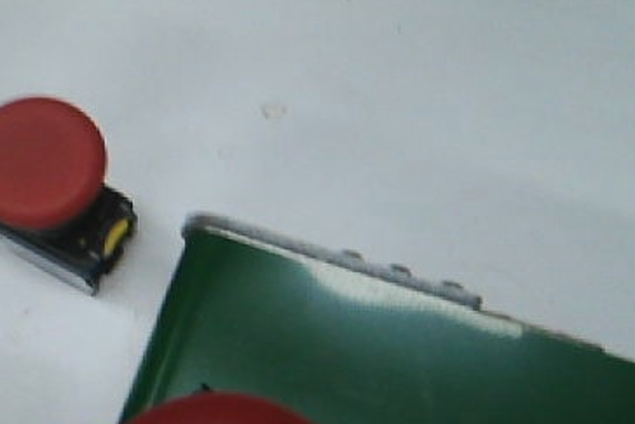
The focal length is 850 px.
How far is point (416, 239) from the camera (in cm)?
30.1
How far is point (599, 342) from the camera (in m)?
0.292
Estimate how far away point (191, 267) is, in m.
0.230
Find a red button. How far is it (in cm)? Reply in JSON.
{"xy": [37, 156], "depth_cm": 22.8}
